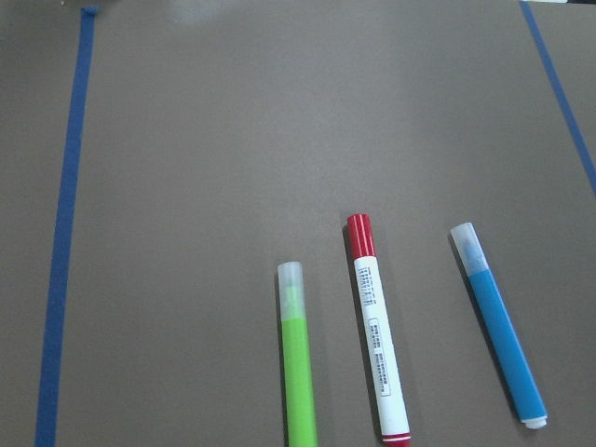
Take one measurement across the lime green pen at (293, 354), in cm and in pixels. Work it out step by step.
True size ~ 1.5 cm
Endpoints: (283, 355), (308, 353)
Apparent size = sqrt((308 - 283)**2 + (355 - 353)**2) = 25 px
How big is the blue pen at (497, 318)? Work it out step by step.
True size ~ 13.3 cm
Endpoints: (462, 223), (537, 428)
Apparent size = sqrt((537 - 462)**2 + (428 - 223)**2) = 218 px
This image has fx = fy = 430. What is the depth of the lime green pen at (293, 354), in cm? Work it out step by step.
Depth = focal length * true size / apparent size = 430 * 1.5 / 25 = 25.8 cm
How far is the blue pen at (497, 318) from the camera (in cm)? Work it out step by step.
Depth = focal length * true size / apparent size = 430 * 13.3 / 218 = 26.2 cm
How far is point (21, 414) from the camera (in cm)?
22.9
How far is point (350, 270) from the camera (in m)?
0.290
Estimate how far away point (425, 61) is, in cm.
38.0
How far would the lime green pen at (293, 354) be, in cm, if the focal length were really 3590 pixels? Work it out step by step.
Depth = focal length * true size / apparent size = 3590 * 1.5 / 25 = 215.4 cm
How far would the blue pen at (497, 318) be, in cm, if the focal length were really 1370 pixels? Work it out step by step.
Depth = focal length * true size / apparent size = 1370 * 13.3 / 218 = 83.6 cm
